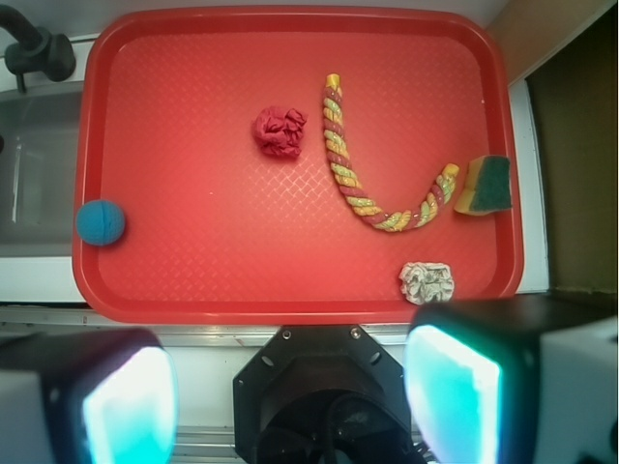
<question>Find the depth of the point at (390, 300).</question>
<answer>28.0 centimeters</answer>
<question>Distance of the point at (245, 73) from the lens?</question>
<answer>29.8 centimeters</answer>
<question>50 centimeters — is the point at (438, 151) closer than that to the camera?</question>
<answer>yes</answer>
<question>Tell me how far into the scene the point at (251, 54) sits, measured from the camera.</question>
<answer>30.0 centimeters</answer>
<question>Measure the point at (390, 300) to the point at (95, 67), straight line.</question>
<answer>34.8 centimeters</answer>
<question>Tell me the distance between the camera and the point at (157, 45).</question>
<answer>29.9 centimeters</answer>
